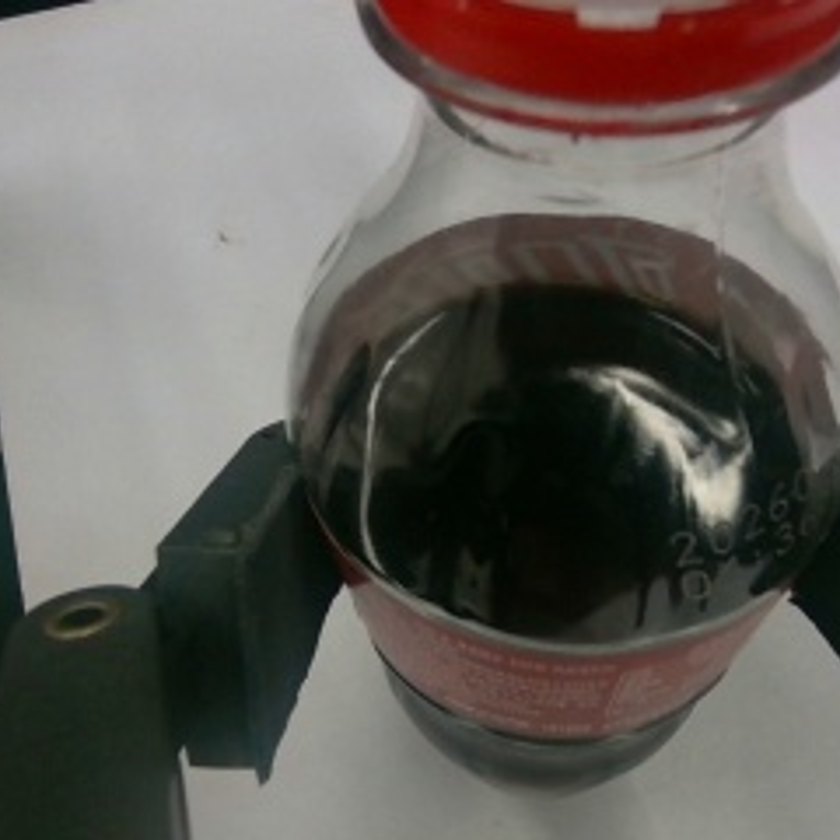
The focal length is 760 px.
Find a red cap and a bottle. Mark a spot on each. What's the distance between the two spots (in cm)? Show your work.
Red cap: at (579, 50), depth ≈ 4.8 cm
Bottle: at (579, 425), depth ≈ 6.8 cm
Offset across the image ≈ 2.4 cm
Depth offset = 6.8 − 4.8 = 2.0 cm
Total distance = √(offset across the image² + depth offset²) = √(2.4² + 2.0²) = 3.1 cm
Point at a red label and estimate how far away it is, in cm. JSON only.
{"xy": [551, 694], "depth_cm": 8.1}
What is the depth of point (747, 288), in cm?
6.9
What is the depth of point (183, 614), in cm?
7.1
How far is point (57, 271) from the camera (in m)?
0.262
